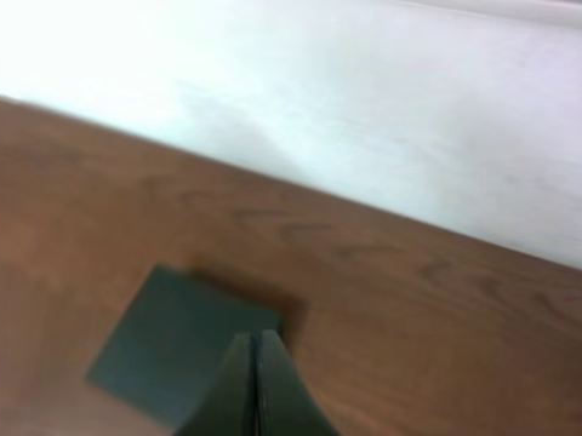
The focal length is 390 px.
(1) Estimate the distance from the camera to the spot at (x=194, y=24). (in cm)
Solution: That's 60.5 cm.
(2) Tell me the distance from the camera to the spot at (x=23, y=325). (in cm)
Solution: Around 59.9 cm.
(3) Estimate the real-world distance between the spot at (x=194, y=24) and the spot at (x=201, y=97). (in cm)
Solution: Just about 14.0 cm.
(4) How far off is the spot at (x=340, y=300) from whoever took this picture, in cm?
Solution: Looks like 63.7 cm.
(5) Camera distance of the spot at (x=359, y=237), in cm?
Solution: I'd say 70.3 cm.
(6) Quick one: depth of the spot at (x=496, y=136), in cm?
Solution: It's roughly 57.0 cm from the lens.
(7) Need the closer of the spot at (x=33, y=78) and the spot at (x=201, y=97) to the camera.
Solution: I'd say the spot at (x=201, y=97).
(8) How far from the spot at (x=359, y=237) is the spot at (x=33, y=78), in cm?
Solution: Best guess: 82.7 cm.
